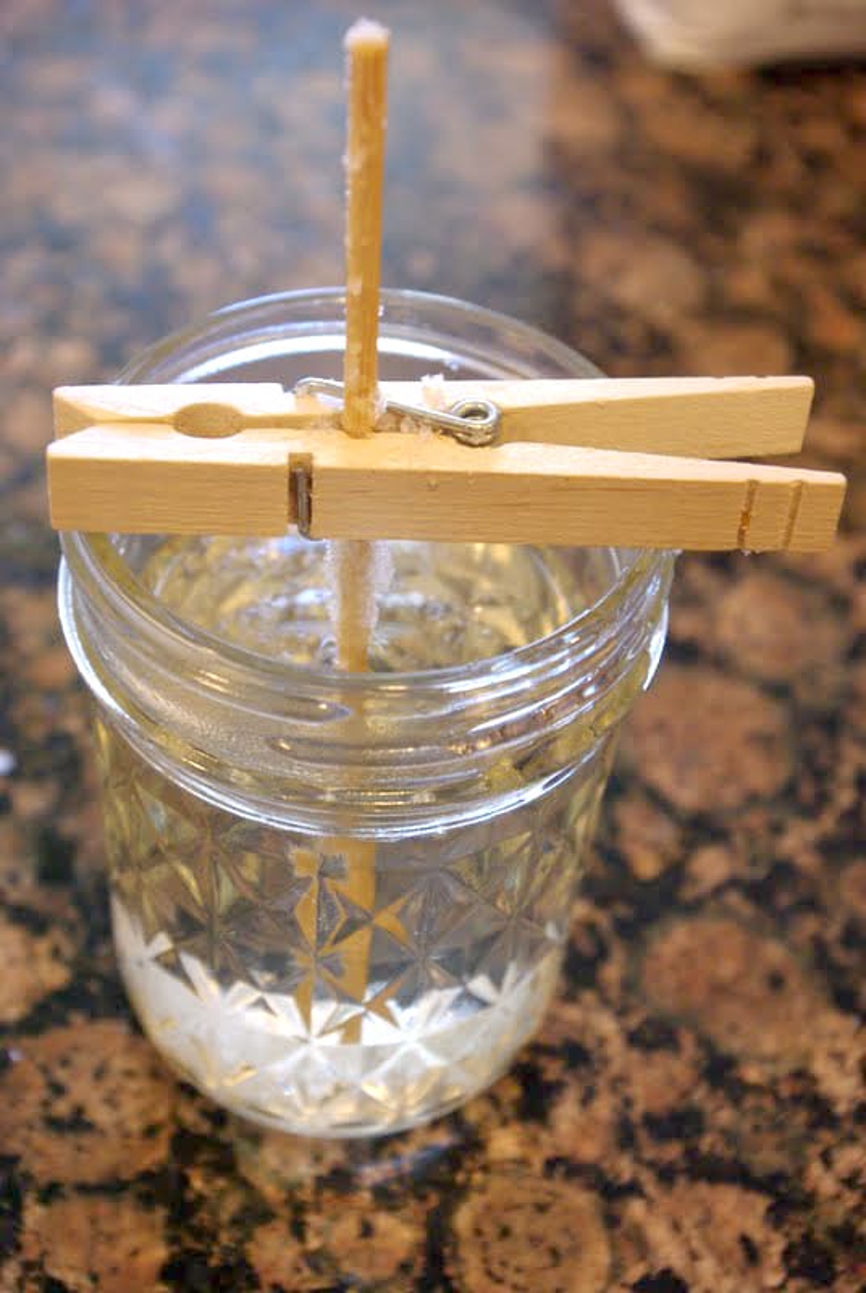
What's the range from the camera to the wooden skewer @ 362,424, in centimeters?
The depth is 27.9 centimeters.
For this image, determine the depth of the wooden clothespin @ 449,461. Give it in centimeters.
Looks like 27.5 centimeters.
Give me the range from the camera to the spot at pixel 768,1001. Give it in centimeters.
Roughly 35.6 centimeters from the viewpoint.
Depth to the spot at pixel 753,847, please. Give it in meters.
I'd say 0.374 meters.
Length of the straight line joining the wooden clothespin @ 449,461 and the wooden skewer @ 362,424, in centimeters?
It's about 1.1 centimeters.
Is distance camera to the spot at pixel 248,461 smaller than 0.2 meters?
No
